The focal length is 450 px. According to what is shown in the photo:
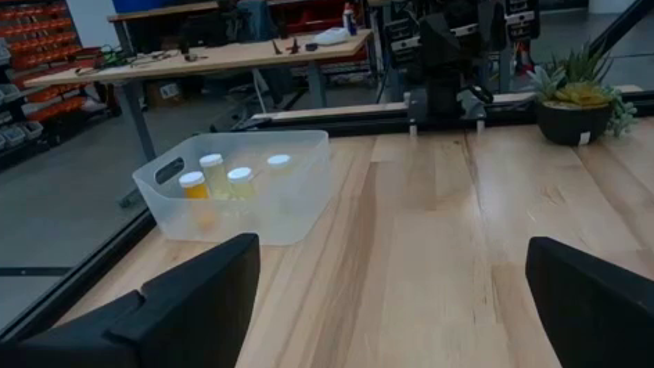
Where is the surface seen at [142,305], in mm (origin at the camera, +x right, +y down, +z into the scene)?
(-28, 18, 70)

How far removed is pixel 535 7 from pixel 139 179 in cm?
49.7

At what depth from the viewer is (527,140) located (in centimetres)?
63.1

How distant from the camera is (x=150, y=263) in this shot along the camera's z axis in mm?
491

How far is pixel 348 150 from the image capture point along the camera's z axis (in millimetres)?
705

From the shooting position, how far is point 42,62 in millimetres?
4155

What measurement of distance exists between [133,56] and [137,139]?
53.6 cm

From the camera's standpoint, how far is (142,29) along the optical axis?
4430 millimetres

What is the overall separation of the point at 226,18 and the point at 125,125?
1.975 meters

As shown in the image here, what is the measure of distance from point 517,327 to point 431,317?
0.064 meters

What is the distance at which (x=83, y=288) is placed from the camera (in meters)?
0.468

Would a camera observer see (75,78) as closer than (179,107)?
Yes

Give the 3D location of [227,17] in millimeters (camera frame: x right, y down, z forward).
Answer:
(-689, -1172, 3200)

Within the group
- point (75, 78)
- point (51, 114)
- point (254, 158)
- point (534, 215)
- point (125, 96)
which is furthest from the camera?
point (51, 114)

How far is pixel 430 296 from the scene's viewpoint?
36.7cm

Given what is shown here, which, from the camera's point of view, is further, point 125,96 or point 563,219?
point 125,96

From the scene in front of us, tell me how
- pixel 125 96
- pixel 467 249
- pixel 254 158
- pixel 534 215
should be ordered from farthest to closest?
pixel 125 96 → pixel 254 158 → pixel 534 215 → pixel 467 249

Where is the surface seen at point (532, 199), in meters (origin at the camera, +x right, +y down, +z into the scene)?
(0.228, 0.018, 0.480)

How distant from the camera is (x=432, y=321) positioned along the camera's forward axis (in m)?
0.340

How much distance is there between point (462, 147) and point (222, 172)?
341 mm

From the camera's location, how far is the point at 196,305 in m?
0.074

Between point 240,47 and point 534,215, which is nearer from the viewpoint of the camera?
point 534,215

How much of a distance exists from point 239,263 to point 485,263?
0.345 meters
